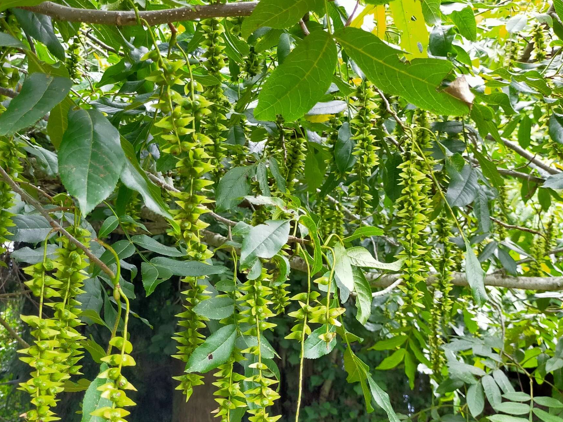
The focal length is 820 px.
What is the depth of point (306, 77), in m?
0.868
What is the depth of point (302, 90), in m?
0.872
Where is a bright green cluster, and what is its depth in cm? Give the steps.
Location: (187, 203)
Opposite edges: (174, 65), (190, 394)
Size in pixels = sqrt((190 - 174)**2 + (394 - 65)**2) = 329 px
Actual size ~ 33.8 cm
Depth = focal length * actual size / size in pixels = 820 * 33.8 / 329 = 84.2 cm
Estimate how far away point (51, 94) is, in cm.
77.1
